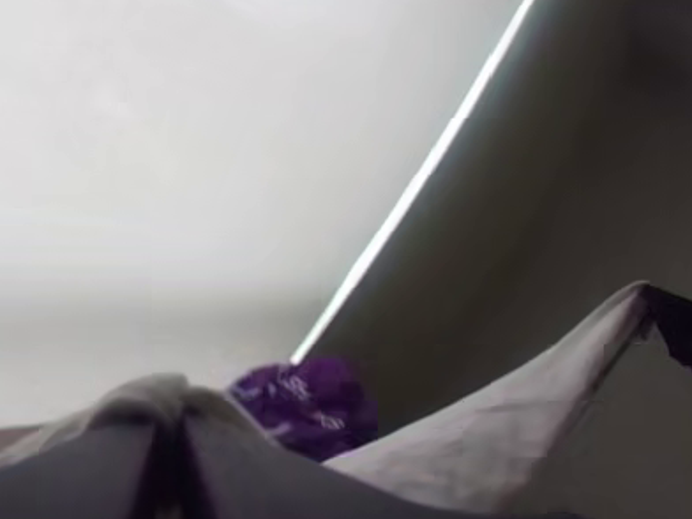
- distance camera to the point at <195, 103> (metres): 0.738
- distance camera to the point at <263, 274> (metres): 1.086
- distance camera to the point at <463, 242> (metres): 1.709
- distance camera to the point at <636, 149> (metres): 1.795
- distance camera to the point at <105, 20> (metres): 0.577
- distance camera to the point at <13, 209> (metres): 0.626
